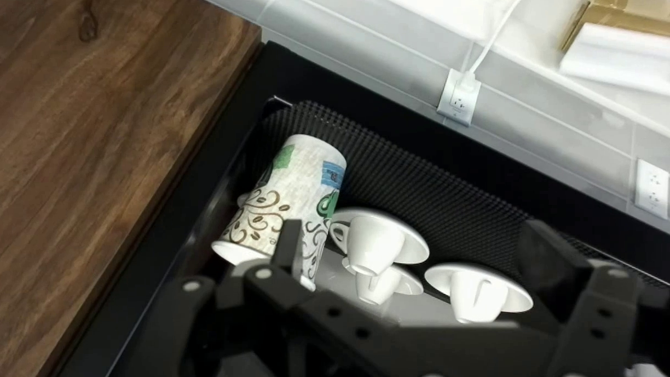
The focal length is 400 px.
For this image, is pixel (91, 95) less than 0.45 m away from the camera?
Yep.
Estimate how far from the lens pixel (214, 136) is. Use meters.
0.294 m.
Need depth of pixel (600, 73) from the camera. Use meters.
0.838 m.
Of pixel (444, 349) and pixel (111, 350), is the latter farther from the camera?
Yep.
What depth does the camera see pixel (162, 153) at, in meters?
0.268 m.
